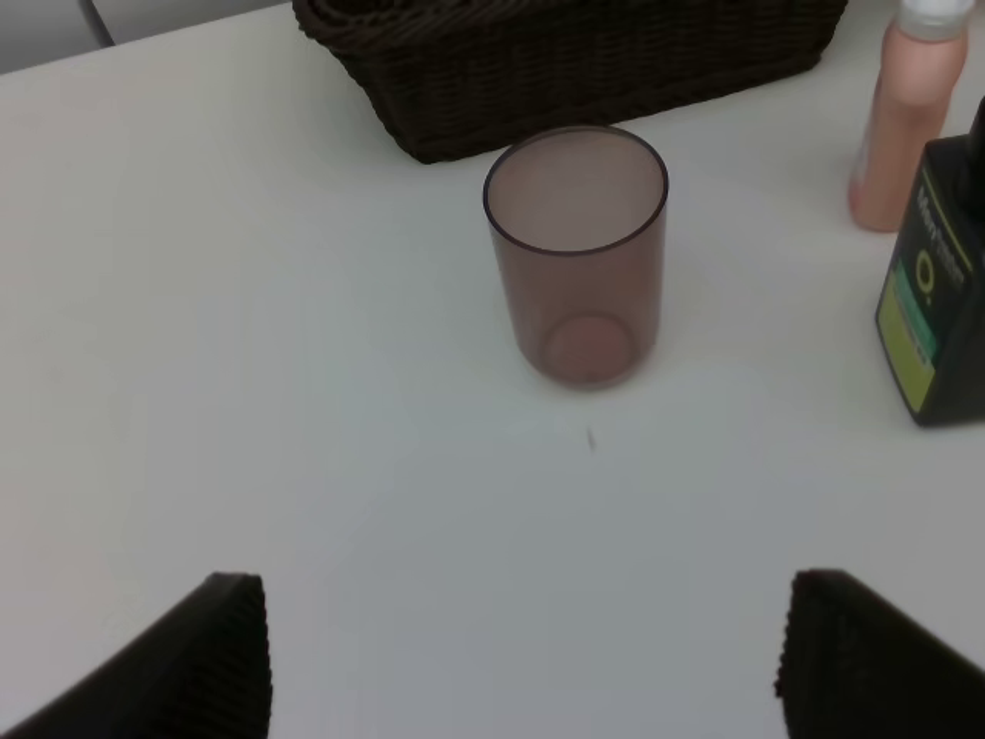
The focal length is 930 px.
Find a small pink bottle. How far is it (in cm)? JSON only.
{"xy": [908, 125], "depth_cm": 38.2}
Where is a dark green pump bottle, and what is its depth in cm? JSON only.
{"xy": [939, 294], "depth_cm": 32.2}
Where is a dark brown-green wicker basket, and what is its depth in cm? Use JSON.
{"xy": [585, 63], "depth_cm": 45.2}
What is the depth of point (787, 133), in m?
0.480
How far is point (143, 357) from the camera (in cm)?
42.8
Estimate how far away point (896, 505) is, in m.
0.357
